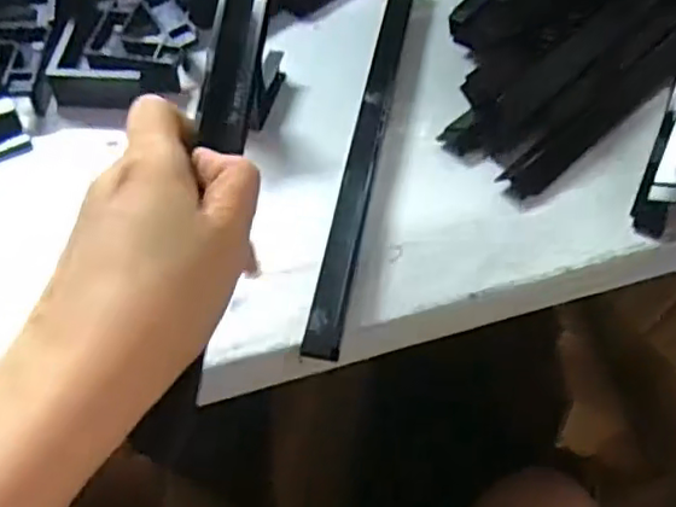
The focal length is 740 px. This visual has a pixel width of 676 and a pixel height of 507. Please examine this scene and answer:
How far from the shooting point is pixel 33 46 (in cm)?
45.4

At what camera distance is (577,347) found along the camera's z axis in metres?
0.70

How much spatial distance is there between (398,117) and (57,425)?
0.28 m

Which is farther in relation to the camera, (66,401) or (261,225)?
(261,225)

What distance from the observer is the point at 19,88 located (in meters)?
0.43

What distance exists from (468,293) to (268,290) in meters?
0.10

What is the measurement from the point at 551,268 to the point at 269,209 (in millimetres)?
151

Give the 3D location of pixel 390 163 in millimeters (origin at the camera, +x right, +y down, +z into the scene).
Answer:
(30, -52, 424)

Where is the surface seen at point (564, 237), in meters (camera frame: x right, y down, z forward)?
(0.120, -0.009, 0.391)

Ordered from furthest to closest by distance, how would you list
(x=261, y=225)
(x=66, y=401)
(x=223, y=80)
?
(x=261, y=225), (x=223, y=80), (x=66, y=401)

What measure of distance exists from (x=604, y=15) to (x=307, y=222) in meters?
0.24

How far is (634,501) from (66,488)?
60.6cm

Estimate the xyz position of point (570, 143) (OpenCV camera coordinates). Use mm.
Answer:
(133, -63, 423)

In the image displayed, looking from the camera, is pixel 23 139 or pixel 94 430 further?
pixel 23 139

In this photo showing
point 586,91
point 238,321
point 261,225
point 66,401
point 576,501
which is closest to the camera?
point 66,401

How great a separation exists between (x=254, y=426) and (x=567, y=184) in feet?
1.70

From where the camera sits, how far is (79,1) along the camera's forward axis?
1.534 feet

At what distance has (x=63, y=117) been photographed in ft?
1.49

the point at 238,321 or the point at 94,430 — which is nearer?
the point at 94,430

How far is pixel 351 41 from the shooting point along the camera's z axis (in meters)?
0.49

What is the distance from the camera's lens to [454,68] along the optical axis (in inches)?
18.75

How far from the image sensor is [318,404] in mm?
784

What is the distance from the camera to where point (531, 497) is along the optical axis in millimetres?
655
